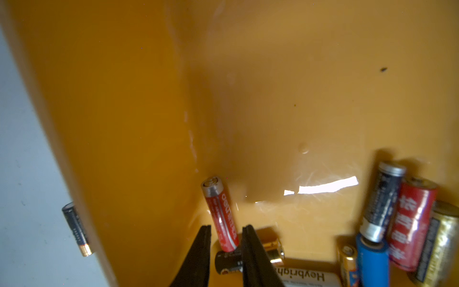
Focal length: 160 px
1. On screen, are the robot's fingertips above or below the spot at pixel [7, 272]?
In the photo, the robot's fingertips are above the spot at pixel [7, 272].
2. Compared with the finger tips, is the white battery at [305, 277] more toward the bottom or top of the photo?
The white battery at [305, 277] is closer to the bottom edge than the finger tips.
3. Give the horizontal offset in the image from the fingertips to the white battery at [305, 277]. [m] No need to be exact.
Right by 0.05 meters.
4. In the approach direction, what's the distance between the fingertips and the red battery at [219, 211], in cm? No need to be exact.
~1 centimeter.
